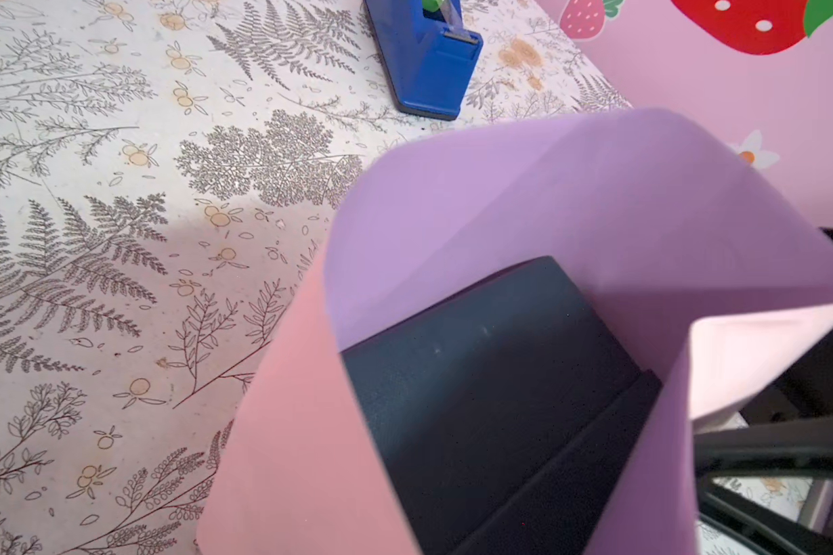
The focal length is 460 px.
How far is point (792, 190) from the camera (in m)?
0.55
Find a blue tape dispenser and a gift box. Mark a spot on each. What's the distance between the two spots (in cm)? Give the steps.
Blue tape dispenser: pixel (429, 47), depth ≈ 35.9 cm
Gift box: pixel (569, 281), depth ≈ 15.6 cm
Gap in the image plane ≈ 19.4 cm
Depth gap = 35.9 - 15.6 = 20.3 cm
Straight-line distance = √(gap in the image plane² + depth gap²) = √(19.4² + 20.3²) = 28.1 cm
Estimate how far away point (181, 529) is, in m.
0.20
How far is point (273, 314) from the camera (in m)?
0.27
